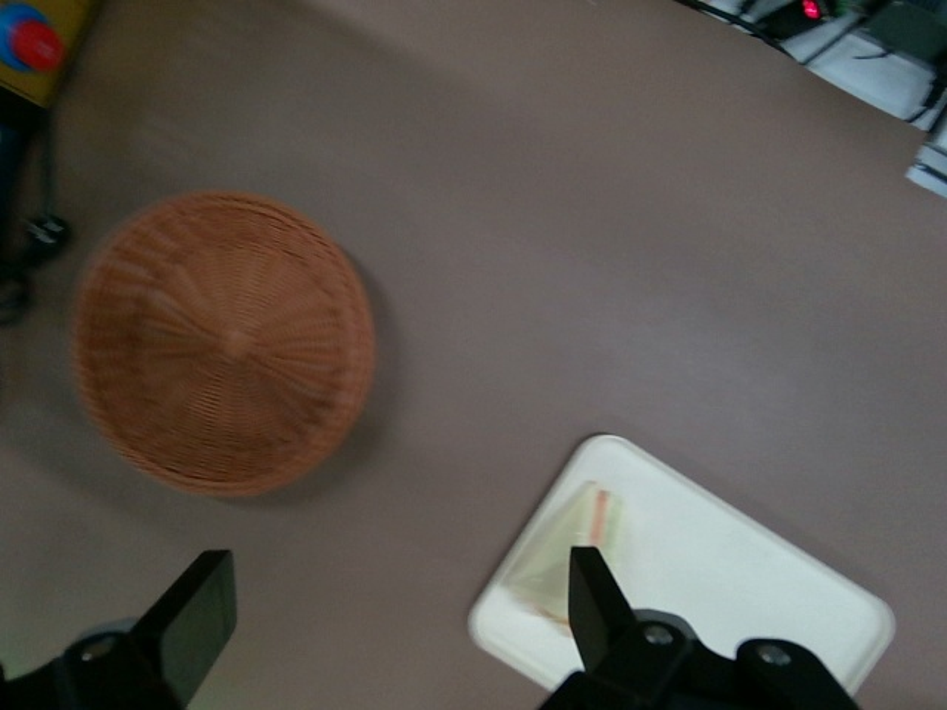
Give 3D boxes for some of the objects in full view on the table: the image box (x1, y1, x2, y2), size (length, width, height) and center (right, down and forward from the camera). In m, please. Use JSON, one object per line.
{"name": "round wicker basket", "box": [74, 192, 374, 496], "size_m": [0.285, 0.281, 0.056], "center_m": [-0.243, -0.010, 0.579]}

